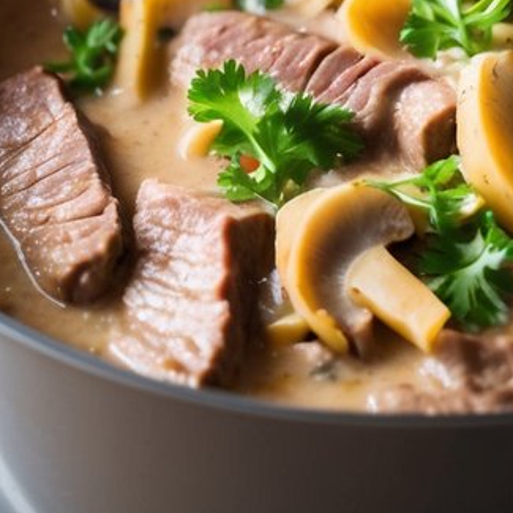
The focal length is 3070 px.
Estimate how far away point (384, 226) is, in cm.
70.2
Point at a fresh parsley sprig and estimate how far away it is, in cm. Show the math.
Pixel: (461, 243)
Edges: (423, 169), (499, 324)
Size in pixels = sqrt((499 - 423)^2 + (324 - 169)^2) = 173 px
Real size ≈ 3.9 cm
Depth = focal length * real size / size in pixels = 3070 * 3.9 / 173 = 69.2 cm
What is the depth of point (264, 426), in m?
0.575
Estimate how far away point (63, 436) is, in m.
0.601
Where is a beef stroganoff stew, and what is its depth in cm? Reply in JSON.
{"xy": [409, 136], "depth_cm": 73.6}
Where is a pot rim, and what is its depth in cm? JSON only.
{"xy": [400, 419], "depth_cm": 57.1}
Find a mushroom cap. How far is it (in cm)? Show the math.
Pixel: (332, 253)
Edges: (324, 344), (349, 180)
Size in pixels = sqrt((349 - 324)^2 + (344 - 180)^2) = 166 px
Real size ≈ 3.7 cm
Depth = focal length * real size / size in pixels = 3070 * 3.7 / 166 = 68.4 cm
